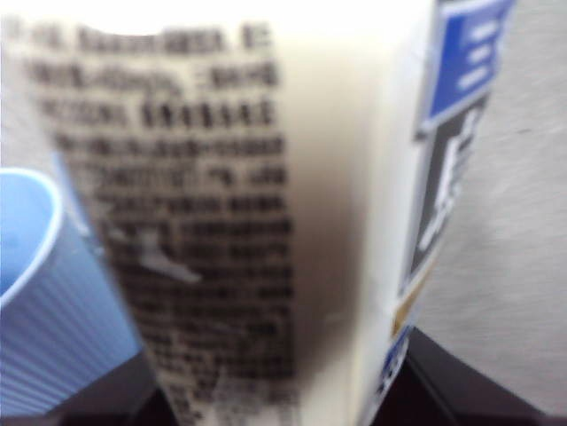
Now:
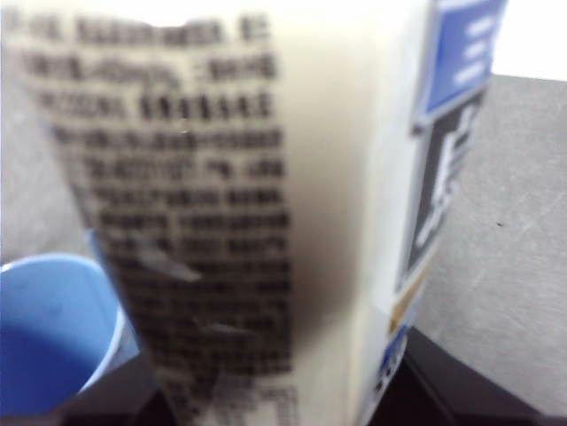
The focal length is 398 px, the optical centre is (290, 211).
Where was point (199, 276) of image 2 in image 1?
moved
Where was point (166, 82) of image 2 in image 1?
moved
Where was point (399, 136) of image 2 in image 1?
moved
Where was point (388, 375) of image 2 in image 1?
on the gripper
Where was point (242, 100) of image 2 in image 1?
moved
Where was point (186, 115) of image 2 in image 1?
moved
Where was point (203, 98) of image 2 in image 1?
moved
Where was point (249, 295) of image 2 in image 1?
moved
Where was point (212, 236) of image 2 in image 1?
moved
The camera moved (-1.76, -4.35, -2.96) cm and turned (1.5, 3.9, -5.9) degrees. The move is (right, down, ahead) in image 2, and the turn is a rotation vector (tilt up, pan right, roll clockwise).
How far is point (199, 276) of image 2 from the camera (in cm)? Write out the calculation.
In image 1: it moved, so can't triangulate
Estimated depth ≈ 5.2 cm
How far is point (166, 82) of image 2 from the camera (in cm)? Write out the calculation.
In image 1: it moved, so can't triangulate
Estimated depth ≈ 4.2 cm
